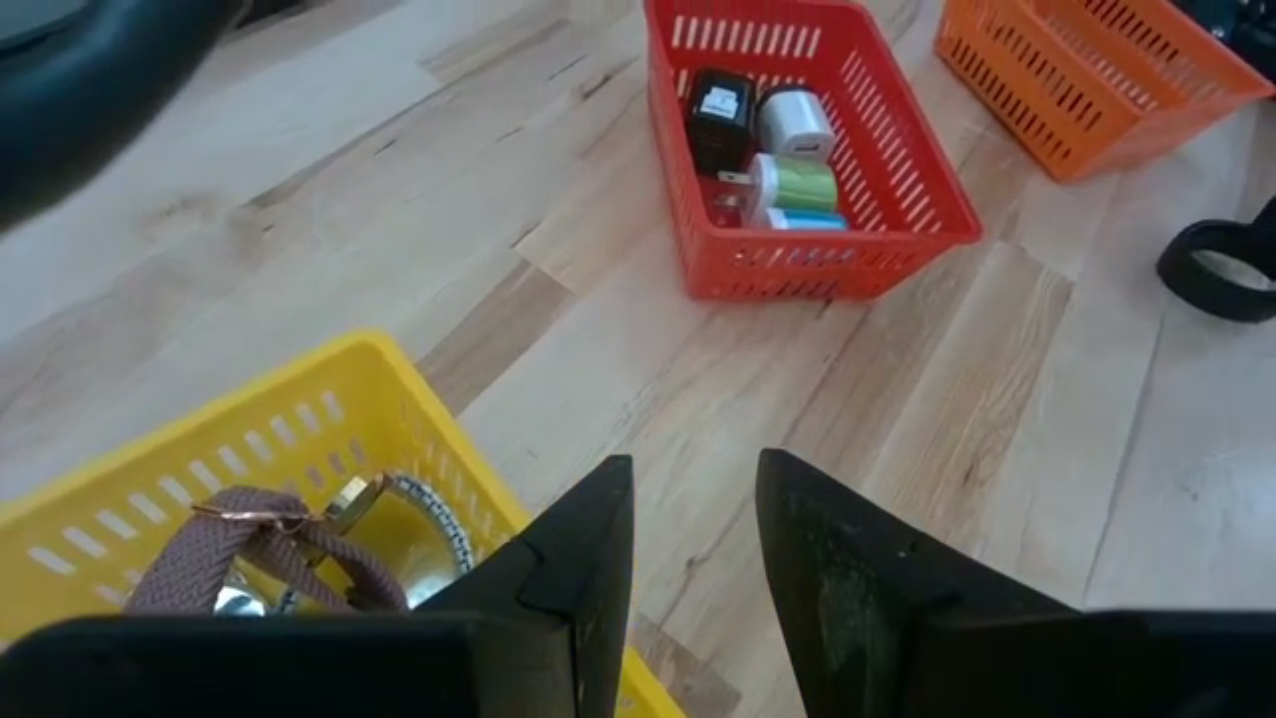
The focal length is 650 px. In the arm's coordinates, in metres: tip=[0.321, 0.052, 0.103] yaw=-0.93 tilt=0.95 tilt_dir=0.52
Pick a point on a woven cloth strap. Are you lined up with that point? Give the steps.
Woven cloth strap: at (184, 579)
Spot straight below the gripper: (614, 626)
Gap right in the picture ≈ -0.094 m
Gap up in the picture ≈ -0.009 m, ignoring height (the point only appears above the landing spot because of the viewpoint)
Picture right, in the arm's axes = (cos(yaw), sin(yaw)) = (cos(-0.93), sin(-0.93)) = (0.598, -0.802)
Picture up, in the arm's axes = (-sin(yaw), cos(yaw)) = (0.802, 0.598)
Move = gap right × picture right + gap up × picture up = -0.094 × (0.598, -0.802) + (-0.009) × (0.802, 0.598) = (-0.063, 0.070) m
New position = tip + move = (0.321, 0.052) + (-0.063, 0.070) = (0.258, 0.122) m
Distance to move = √((-0.063)² + 0.070²) = 0.094 m
Lined up (within 0.02 m)? 0.094 ≥ 0.02, so no
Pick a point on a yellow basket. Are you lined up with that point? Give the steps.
Yellow basket: at (339, 417)
Spot straight below the gripper: (614, 626)
Gap right in the picture ≈ -0.085 m
Gap up in the picture ≈ 0.046 m
Picture right, in the arm's axes = (cos(yaw), sin(yaw)) = (cos(-0.93), sin(-0.93)) = (0.598, -0.802)
Picture up, in the arm's axes = (-sin(yaw), cos(yaw)) = (0.802, 0.598)
Move = gap right × picture right + gap up × picture up = -0.085 × (0.598, -0.802) + 0.046 × (0.802, 0.598) = (-0.014, 0.096) m
New position = tip + move = (0.321, 0.052) + (-0.014, 0.096) = (0.307, 0.148) m
Distance to move = √((-0.014)² + 0.096²) = 0.097 m
Lined up (within 0.02 m)? 0.097 ≥ 0.02, so no
